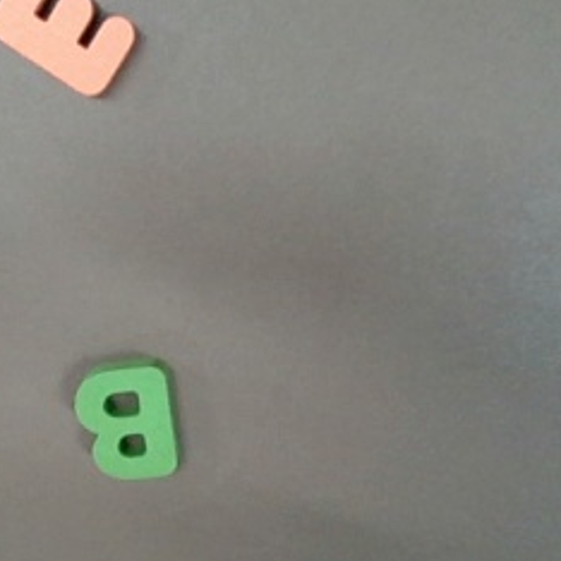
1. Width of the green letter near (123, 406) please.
0.9in
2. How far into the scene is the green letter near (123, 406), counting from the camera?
9.9in
